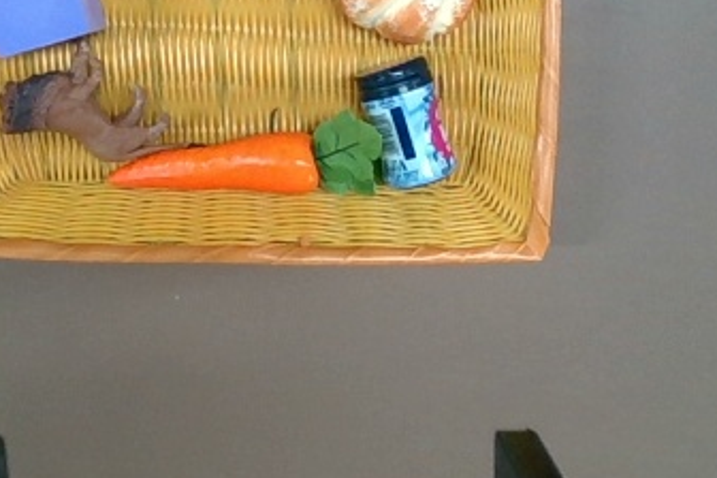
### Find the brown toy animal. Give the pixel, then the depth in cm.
(75,109), 53 centimeters

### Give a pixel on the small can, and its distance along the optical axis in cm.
(408,124), 51 centimeters

